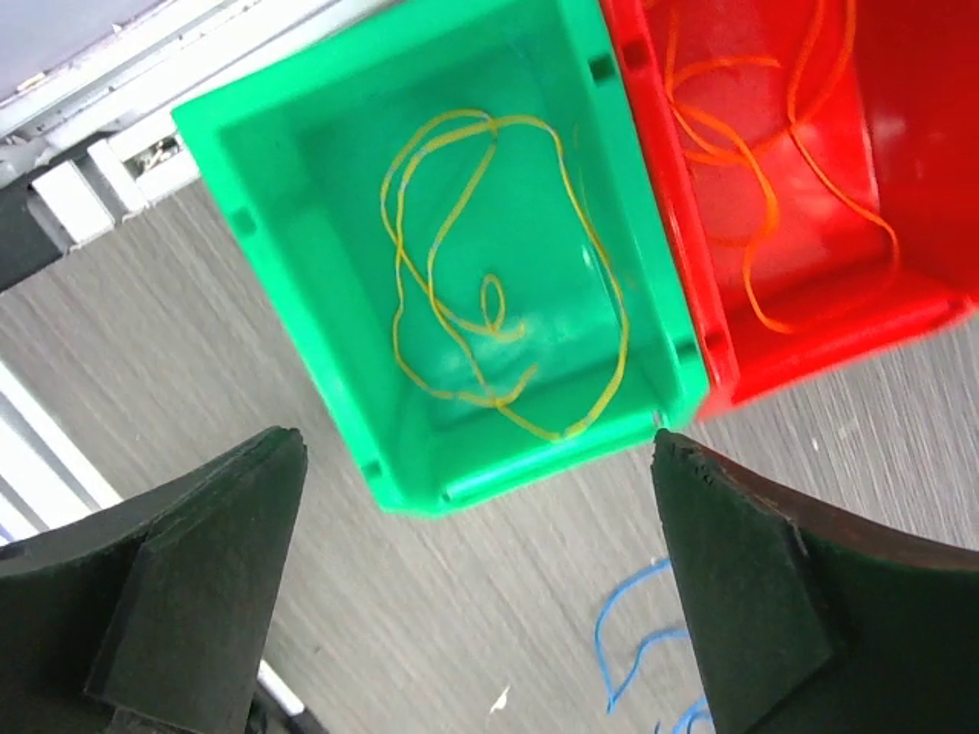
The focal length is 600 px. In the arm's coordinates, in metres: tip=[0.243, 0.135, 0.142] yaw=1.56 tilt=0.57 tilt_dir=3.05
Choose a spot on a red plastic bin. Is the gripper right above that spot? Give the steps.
Red plastic bin: at (892, 136)
Where the gripper would land: (464, 326)
Gap right in the image ≈ 0.166 m
Gap up in the image ≈ 0.081 m
Image right, in the arm's axes = (cos(yaw), sin(yaw)) = (cos(1.56), sin(1.56)) = (0.011, 1.000)
Image up, in the arm's axes = (-sin(yaw), cos(yaw)) = (-1.000, 0.011)
Move = gap right × image right + gap up × image up = 0.166 × (0.011, 1.000) + 0.081 × (-1.000, 0.011) = (-0.079, 0.167) m
Target = tip + move = (0.243, 0.135) + (-0.079, 0.167) = (0.164, 0.302) m
Length of the move = √((-0.079)² + 0.167²) = 0.185 m
Lined up (within 0.02 m)? 0.185 ≥ 0.02, so no
